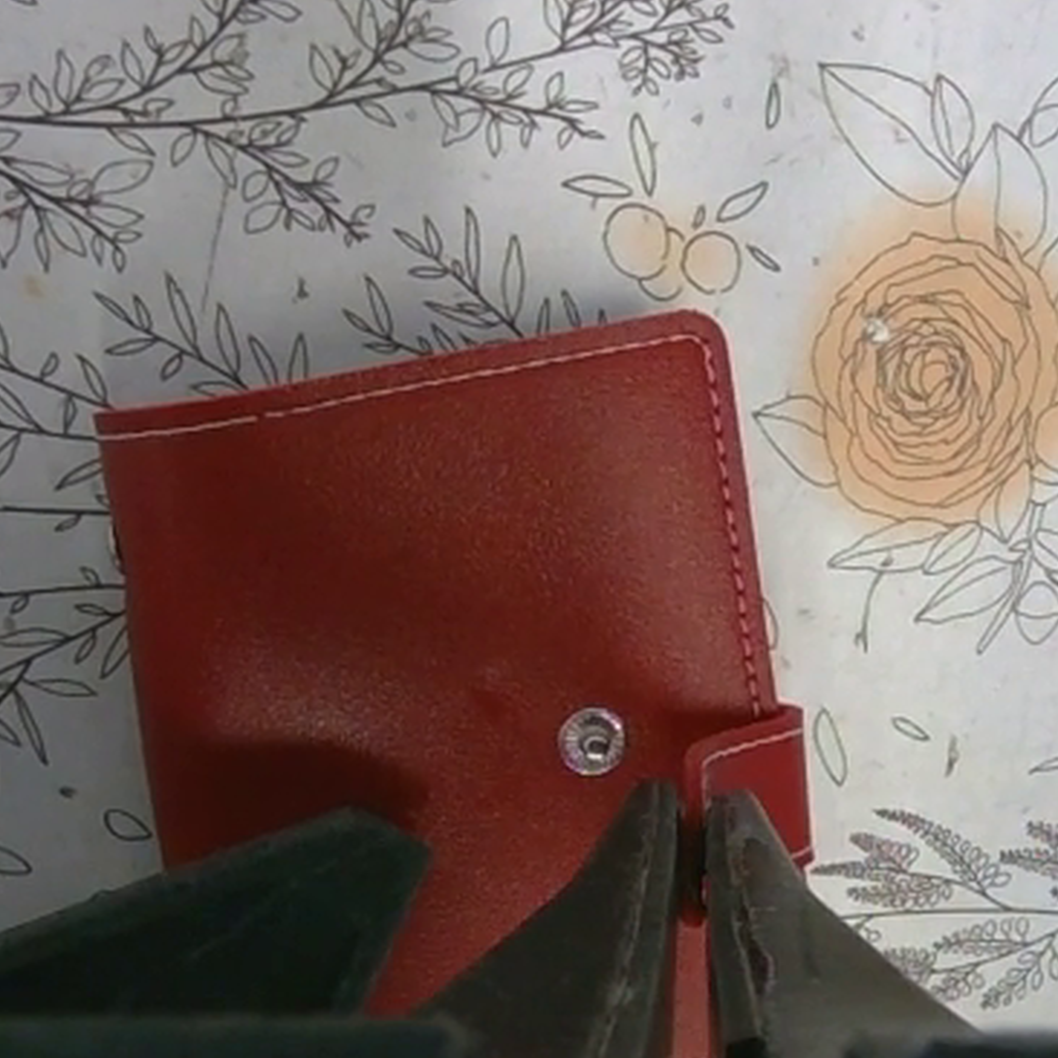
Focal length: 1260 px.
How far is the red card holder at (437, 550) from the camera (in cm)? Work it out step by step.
Actual size: about 7.7 cm
Edge pixels: (142, 732), (760, 623)
Size in pixels = sqrt((760 - 142)^2 + (732 - 623)^2) = 628 px
Depth = focal length * actual size / size in pixels = 1260 * 7.7 / 628 = 15.4 cm
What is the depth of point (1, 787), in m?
0.16
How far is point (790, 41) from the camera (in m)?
0.16
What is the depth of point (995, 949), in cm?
21.2
